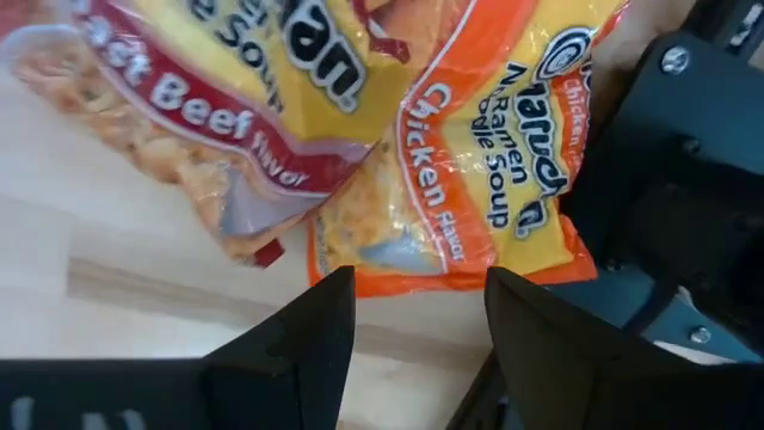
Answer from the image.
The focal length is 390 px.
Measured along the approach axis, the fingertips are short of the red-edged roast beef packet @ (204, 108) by 0.014 m.
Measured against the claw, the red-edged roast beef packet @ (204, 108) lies left.
